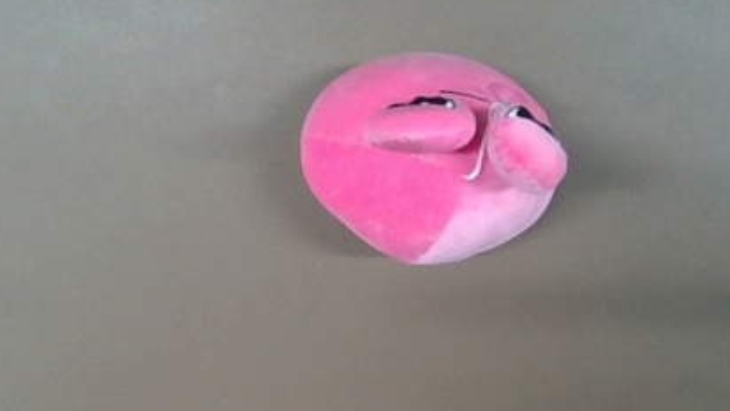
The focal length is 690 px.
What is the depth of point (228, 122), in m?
0.563
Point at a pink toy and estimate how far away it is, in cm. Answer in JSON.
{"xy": [427, 150], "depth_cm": 38.7}
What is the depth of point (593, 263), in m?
0.573
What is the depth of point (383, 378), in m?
0.620
